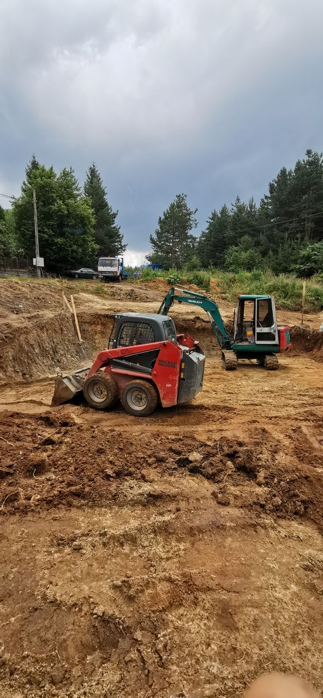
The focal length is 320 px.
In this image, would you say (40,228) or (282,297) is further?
(40,228)

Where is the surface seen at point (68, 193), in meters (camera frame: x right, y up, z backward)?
(-7.96, 13.29, -27.81)

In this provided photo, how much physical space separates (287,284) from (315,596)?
18.7 meters

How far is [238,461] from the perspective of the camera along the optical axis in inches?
179

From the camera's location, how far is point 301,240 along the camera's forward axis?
33.0 metres

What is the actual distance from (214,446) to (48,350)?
25.9ft

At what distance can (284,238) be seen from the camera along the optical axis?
34.1m

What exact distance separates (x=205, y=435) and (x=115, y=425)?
169 cm

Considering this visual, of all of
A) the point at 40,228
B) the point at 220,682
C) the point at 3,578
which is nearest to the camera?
the point at 220,682

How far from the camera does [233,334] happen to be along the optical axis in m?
12.6

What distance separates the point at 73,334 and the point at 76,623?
11547 mm

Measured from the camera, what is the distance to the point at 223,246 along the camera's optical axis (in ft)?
141

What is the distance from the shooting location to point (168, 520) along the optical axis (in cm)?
345

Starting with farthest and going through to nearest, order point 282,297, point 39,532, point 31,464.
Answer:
1. point 282,297
2. point 31,464
3. point 39,532

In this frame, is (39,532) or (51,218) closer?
(39,532)

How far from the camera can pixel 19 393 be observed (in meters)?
8.48

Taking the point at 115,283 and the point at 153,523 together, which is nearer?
the point at 153,523

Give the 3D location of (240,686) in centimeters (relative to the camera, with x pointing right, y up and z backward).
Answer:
(48, -204, -196)

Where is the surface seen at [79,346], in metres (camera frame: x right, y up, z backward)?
(-3.32, 0.12, -13.15)

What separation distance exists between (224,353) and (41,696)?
388 inches

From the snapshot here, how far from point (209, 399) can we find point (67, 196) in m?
25.9

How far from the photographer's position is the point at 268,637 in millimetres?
2266

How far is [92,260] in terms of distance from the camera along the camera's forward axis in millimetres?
37500
